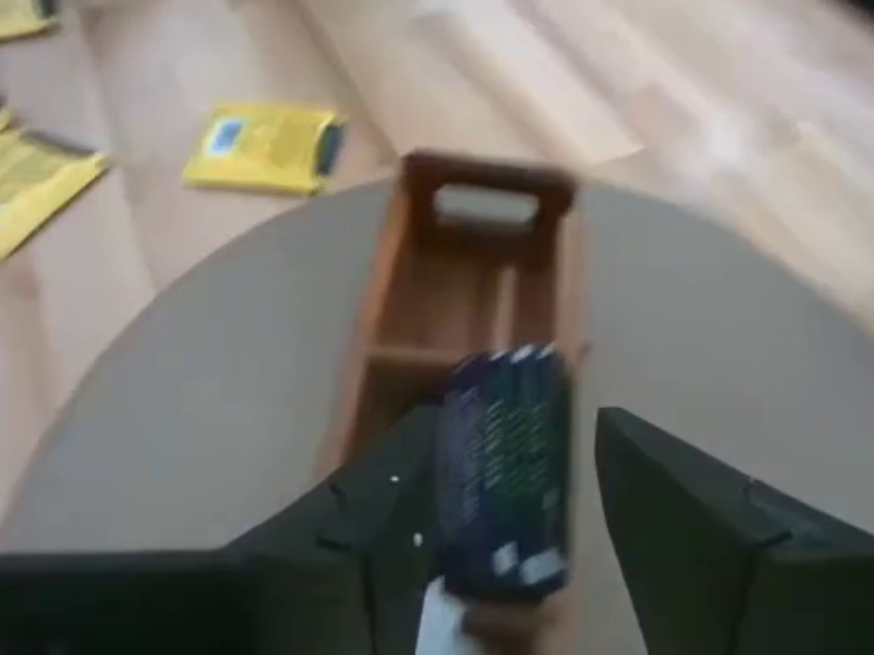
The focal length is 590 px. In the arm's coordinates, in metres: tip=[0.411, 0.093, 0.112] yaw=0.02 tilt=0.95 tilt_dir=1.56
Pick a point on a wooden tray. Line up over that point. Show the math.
Wooden tray: pixel (476, 273)
Where the gripper would land: (502, 510)
Offset right in the picture ≈ -0.002 m
Offset up in the picture ≈ 0.127 m
Picture right, in the arm's axes = (cos(yaw), sin(yaw)) = (cos(0.02), sin(0.02)) = (1.000, 0.020)
Picture up, in the arm's axes = (-sin(yaw), cos(yaw)) = (-0.020, 1.000)
Move = offset right * picture right + offset up * picture up = -0.002 * (1.000, 0.020) + 0.127 * (-0.020, 1.000) = (-0.005, 0.127) m
Target = tip + move = (0.411, 0.093) + (-0.005, 0.127) = (0.406, 0.220) m
Length of the move = sqrt((-0.005)^2 + 0.127^2) = 0.127 m
Lined up before moving (within 0.02 m)? 0.127 >= 0.02, so no
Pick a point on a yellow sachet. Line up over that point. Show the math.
Yellow sachet: pixel (268, 148)
Where the gripper would land: (502, 510)
Offset right in the picture ≈ -0.113 m
Offset up in the picture ≈ 0.212 m
Picture right, in the arm's axes = (cos(yaw), sin(yaw)) = (cos(0.02), sin(0.02)) = (1.000, 0.020)
Picture up, in the arm's axes = (-sin(yaw), cos(yaw)) = (-0.020, 1.000)
Move = offset right * picture right + offset up * picture up = -0.113 * (1.000, 0.020) + 0.212 * (-0.020, 1.000) = (-0.117, 0.210) m
Target = tip + move = (0.411, 0.093) + (-0.117, 0.210) = (0.294, 0.303) m
Length of the move = sqrt((-0.117)^2 + 0.210^2) = 0.240 m
Lined up before moving (within 0.02 m)? 0.240 >= 0.02, so no
